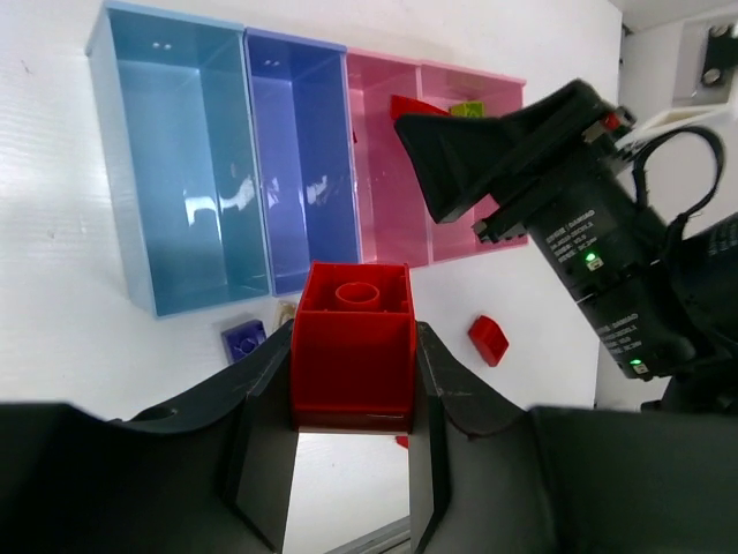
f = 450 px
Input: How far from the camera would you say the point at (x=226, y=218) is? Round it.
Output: 33 centimeters.
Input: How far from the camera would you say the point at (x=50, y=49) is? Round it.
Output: 27 centimeters.
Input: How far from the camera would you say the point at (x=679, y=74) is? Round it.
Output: 21 centimeters.
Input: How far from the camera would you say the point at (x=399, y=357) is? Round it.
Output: 12 centimeters.
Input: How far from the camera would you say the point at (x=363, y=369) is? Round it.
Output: 12 centimeters.
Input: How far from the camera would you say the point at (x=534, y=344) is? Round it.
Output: 63 centimeters.
